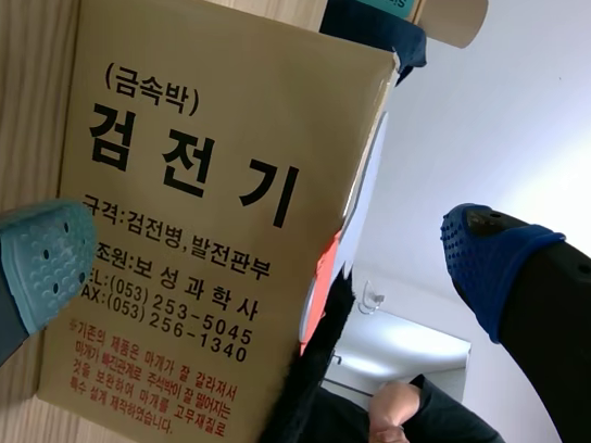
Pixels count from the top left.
In this photo, of the point at (x=518, y=194) and the point at (x=143, y=222), the more distant one is the point at (x=518, y=194).
Between the point at (x=93, y=50) and the point at (x=476, y=153), the distance is 1.46 meters.
From the camera's viewpoint, the farther of the point at (x=93, y=50) and the point at (x=545, y=215) is the point at (x=545, y=215).
Relative to the camera, the point at (x=571, y=194) sits at a depth of 1.41 meters.
The camera is separated from the point at (x=125, y=149) by 0.15 meters.
The Euclidean distance from the point at (x=545, y=215) to the point at (x=571, y=194) measures 0.16 meters.
In this image, the depth of the point at (x=476, y=153) is roughly 1.42 meters.
